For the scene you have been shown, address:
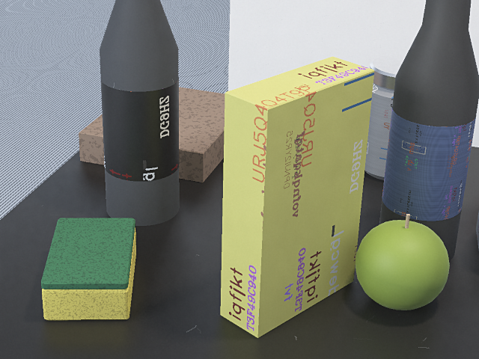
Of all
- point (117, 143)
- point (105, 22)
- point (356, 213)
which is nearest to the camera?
point (356, 213)

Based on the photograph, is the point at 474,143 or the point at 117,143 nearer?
the point at 117,143

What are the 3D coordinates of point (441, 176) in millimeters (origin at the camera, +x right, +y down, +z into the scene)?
(145, -2, 651)

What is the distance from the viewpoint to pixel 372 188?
2.623 ft

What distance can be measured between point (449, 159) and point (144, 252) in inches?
9.31

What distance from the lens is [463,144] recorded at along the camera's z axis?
25.44 inches

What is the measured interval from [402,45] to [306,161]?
698mm

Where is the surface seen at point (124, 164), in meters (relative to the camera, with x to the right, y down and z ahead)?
(-0.089, -0.012, 0.706)

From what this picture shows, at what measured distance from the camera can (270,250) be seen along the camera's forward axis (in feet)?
1.889

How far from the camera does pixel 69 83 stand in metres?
3.275

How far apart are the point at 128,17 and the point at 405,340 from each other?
0.301 meters

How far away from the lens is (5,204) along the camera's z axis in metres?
2.456

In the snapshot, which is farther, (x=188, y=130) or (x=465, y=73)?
(x=188, y=130)

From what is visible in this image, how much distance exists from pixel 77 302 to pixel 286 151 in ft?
0.577

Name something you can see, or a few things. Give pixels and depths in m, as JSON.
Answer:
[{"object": "box", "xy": [292, 190], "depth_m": 0.571}]

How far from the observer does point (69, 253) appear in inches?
24.76

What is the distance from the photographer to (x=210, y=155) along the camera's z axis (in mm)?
806

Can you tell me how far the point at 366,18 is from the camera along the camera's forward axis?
1.224 m
